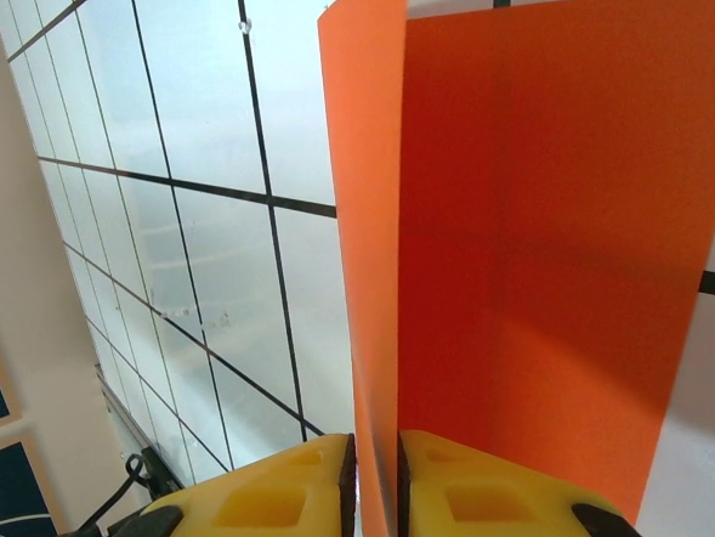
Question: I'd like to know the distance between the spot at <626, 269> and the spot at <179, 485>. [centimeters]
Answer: Straight line: 50.6 cm.

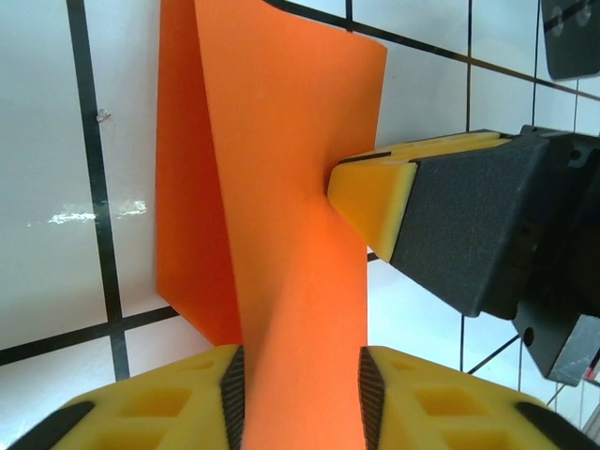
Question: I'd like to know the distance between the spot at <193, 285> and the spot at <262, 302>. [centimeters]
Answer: Straight line: 2.3 cm.

